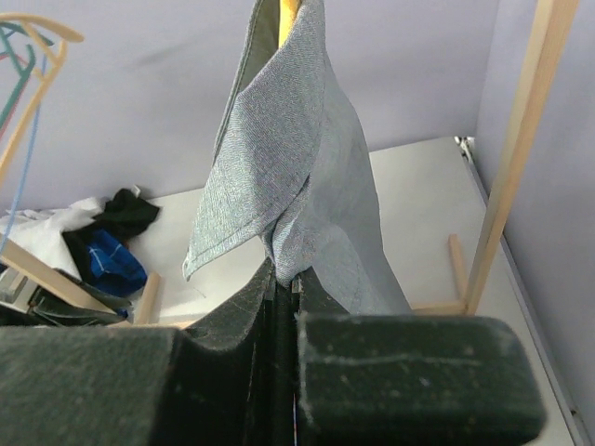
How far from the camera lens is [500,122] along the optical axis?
0.626 m

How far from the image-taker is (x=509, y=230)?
2.184ft

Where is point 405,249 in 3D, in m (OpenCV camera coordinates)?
(0.186, 0.054, 0.671)

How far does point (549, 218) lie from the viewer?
20.32 inches

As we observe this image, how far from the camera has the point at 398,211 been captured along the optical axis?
71.7cm

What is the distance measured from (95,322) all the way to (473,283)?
0.593 metres

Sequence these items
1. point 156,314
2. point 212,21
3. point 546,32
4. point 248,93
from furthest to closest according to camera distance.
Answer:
point 156,314, point 212,21, point 546,32, point 248,93

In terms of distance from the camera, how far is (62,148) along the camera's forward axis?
2.480ft

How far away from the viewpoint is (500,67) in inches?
23.01

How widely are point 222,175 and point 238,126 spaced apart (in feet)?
0.059

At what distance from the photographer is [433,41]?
1.964 feet

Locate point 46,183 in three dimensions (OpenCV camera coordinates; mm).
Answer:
(-601, -86, 844)

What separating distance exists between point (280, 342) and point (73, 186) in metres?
0.939

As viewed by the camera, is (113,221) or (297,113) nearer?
(297,113)

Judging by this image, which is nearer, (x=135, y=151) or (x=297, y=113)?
(x=297, y=113)

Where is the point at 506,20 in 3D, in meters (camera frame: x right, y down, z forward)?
(0.299, -0.296, 0.536)

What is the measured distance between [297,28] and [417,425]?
125mm

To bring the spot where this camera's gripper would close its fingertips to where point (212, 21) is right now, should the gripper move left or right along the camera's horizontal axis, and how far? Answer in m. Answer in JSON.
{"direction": "left", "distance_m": 0.138}

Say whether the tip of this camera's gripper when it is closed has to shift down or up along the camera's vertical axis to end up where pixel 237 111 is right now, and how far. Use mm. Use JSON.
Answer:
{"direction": "up", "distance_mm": 51}

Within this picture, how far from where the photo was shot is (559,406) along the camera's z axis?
29 millimetres

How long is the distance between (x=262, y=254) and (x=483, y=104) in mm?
518

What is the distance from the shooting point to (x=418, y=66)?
2.096ft

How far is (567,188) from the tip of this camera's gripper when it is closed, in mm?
458

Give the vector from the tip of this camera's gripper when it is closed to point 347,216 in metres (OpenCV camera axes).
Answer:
(0.023, -0.019, 0.020)

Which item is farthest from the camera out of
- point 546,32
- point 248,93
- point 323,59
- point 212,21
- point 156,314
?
point 156,314

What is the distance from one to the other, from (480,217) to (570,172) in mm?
227

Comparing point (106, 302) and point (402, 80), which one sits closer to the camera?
point (106, 302)
